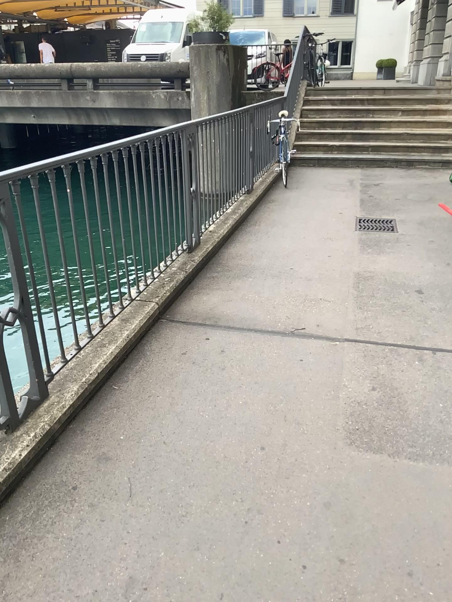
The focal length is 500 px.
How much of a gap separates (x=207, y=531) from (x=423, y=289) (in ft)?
8.62

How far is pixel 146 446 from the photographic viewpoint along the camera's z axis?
216 centimetres

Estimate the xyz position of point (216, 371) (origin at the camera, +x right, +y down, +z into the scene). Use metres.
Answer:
(-0.05, 0.42, 2.71)

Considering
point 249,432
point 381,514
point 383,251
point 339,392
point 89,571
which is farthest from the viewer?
point 383,251

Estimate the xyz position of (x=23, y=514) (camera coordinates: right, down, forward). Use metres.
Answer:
(-0.74, 0.81, 1.83)

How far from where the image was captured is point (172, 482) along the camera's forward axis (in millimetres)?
1973

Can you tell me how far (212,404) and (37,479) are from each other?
839 millimetres

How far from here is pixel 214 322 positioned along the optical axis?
3.26 m

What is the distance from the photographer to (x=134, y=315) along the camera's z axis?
9.80 ft

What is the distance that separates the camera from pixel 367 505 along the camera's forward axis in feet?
6.12

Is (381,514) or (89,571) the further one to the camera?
(381,514)

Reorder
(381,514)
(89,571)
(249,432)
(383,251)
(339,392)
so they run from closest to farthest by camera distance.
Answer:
(89,571)
(381,514)
(249,432)
(339,392)
(383,251)

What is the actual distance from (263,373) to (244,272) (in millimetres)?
1487

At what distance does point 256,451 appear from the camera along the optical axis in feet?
6.98

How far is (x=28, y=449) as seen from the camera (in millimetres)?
2012

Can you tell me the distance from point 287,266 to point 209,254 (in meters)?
0.76

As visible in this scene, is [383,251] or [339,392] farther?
[383,251]

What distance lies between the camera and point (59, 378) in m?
2.40

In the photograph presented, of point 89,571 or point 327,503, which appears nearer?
point 89,571

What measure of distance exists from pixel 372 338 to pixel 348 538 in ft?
4.89

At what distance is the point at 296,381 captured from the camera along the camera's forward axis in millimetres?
2625

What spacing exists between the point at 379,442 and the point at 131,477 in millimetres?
1064

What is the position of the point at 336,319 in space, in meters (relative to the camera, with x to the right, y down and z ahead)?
(0.73, 0.17, 3.26)
